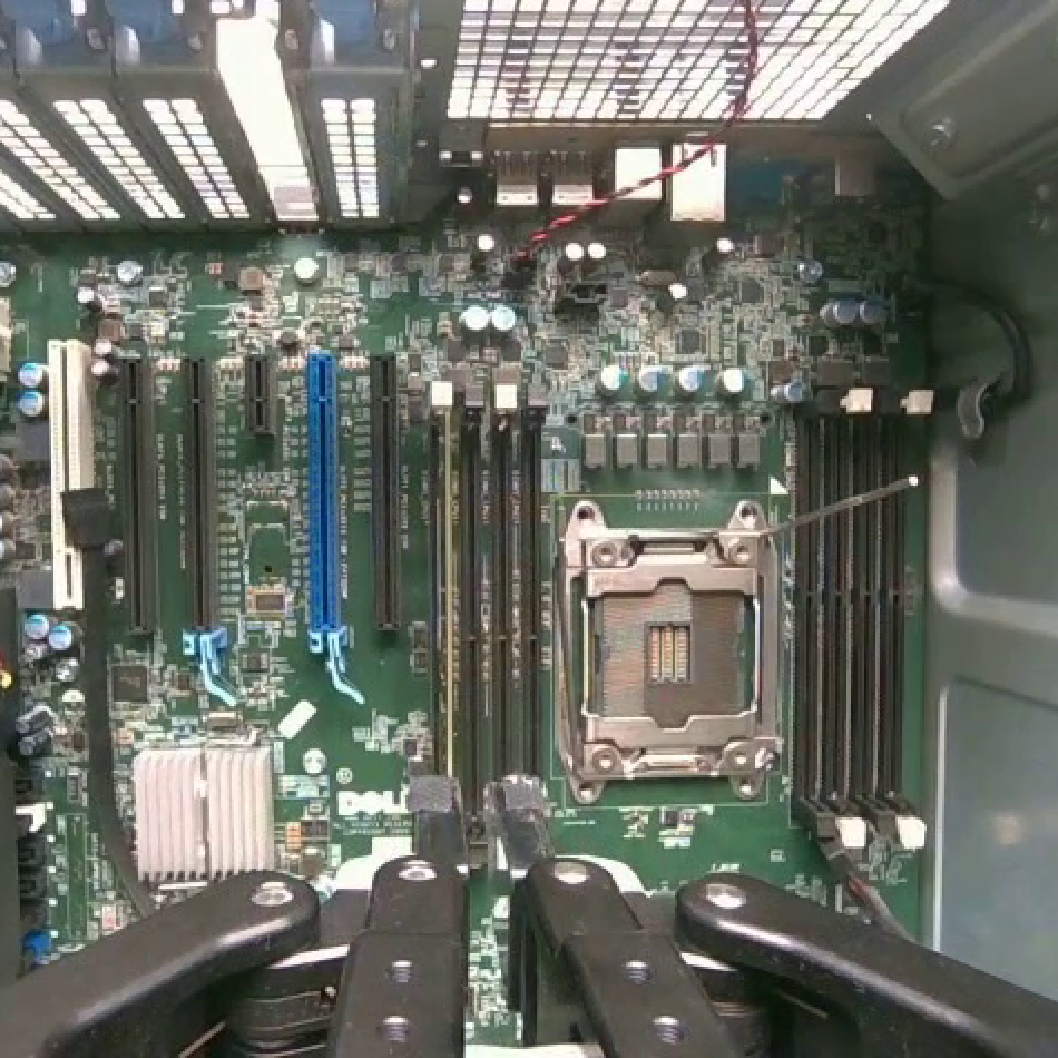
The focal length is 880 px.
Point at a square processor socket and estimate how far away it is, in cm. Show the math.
Pixel: (671, 622)
Edge pixels: (668, 531), (668, 776)
Apparent size = 776 − 531 = 245 px
Real size ≈ 8.4 cm
Distance = focal length × real size ÷ apparent size = 880 × 8.4 ÷ 245 = 30.2 cm
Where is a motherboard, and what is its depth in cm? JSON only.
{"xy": [457, 488], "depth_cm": 29.7}
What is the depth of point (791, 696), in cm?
30.6
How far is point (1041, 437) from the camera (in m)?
0.259
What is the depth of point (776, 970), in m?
0.091
